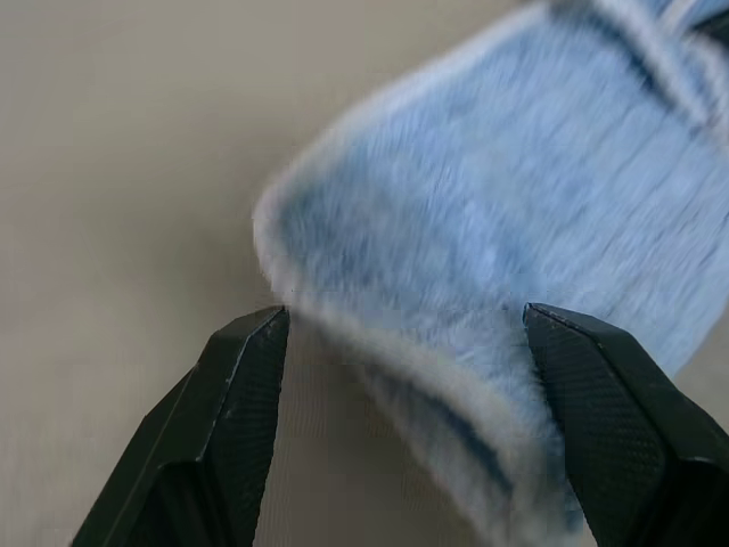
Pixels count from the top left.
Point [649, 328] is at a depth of 11.1 cm.
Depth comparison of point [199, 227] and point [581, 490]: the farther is point [199, 227].
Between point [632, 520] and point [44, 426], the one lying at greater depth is point [44, 426].
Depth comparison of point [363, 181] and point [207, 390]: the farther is point [363, 181].
